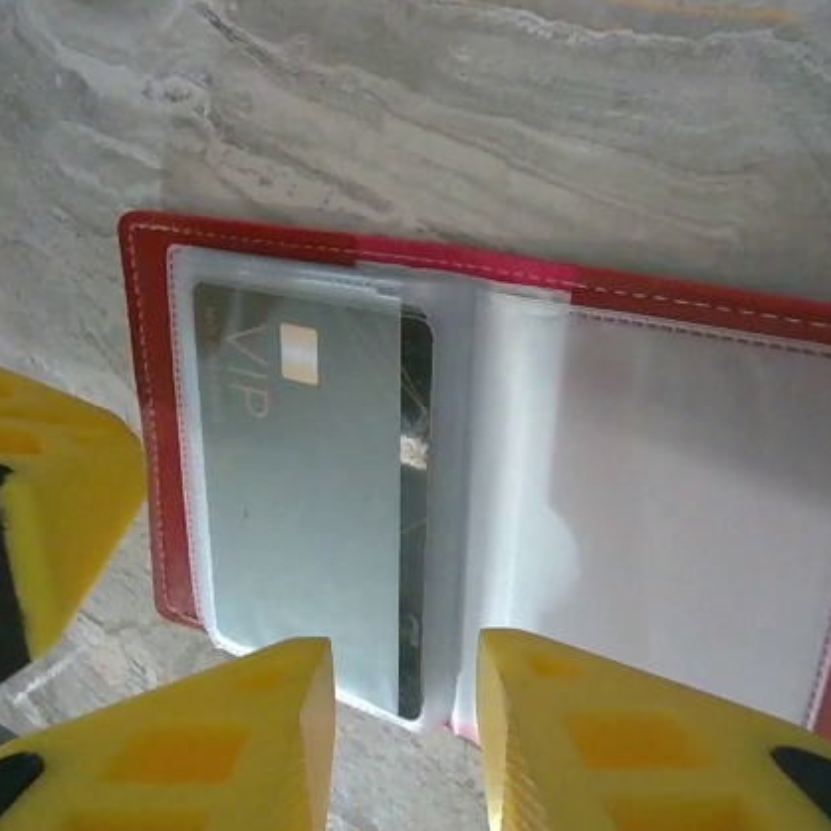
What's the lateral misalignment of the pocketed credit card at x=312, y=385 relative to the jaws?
left 17 mm
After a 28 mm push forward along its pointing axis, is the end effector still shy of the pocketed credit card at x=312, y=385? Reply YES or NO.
YES
